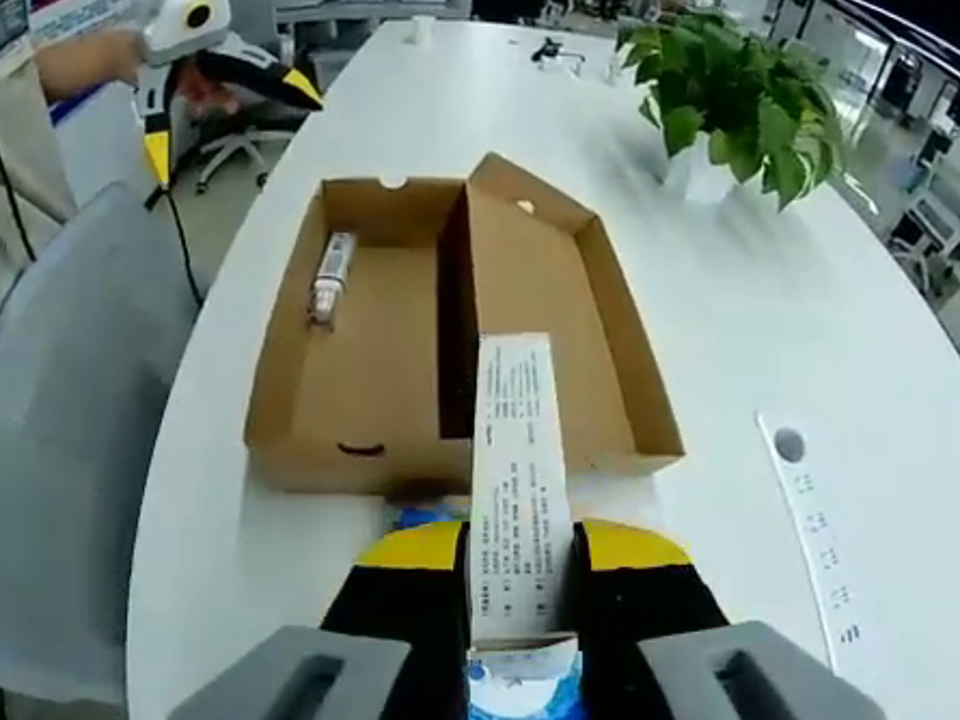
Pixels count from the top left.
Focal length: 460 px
Operator: If the printed pack were pulled directly toward the printed strip, would it move to the left or right in the image?
Robot: Right
Operator: If a vertical crop line were drawn between the printed pack and the printed strip, which side, left or right, should you keep to retain the printed strip?
Robot: Right
Operator: If a printer prints this photo starting from its bottom edge, which of the printed pack or the plant gets printed first?
Robot: The printed pack
Operator: Leaving out the nearer of the printed strip and the printed pack to the camera, is the printed pack the one left?
Robot: No
Operator: Of the printed strip and the printed pack, is the printed pack the one that isn't nearer the camera?
Robot: No
